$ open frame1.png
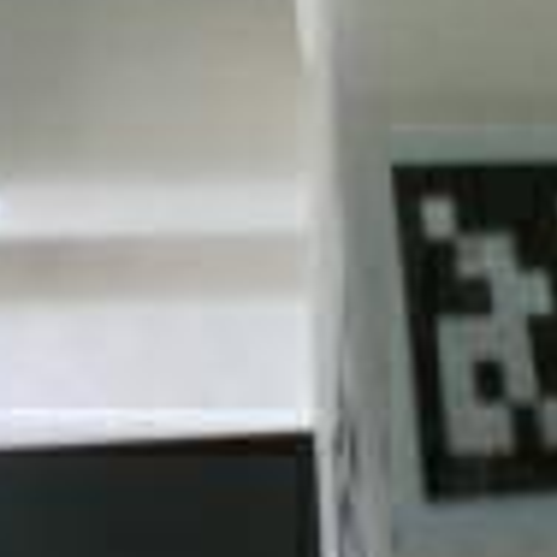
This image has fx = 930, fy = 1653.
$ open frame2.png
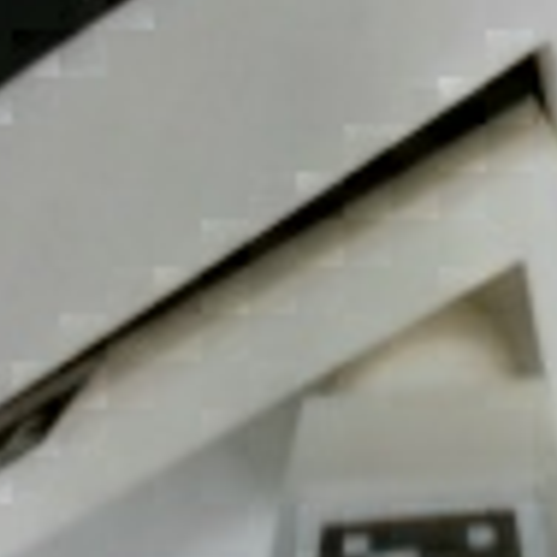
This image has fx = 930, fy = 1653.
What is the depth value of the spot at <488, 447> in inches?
4 inches
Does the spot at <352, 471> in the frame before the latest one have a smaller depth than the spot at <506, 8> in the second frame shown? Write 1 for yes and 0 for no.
1
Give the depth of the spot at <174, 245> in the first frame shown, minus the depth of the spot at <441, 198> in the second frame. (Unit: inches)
1 inch
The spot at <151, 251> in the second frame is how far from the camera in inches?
5 inches
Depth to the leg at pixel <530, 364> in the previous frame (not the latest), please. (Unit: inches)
3 inches
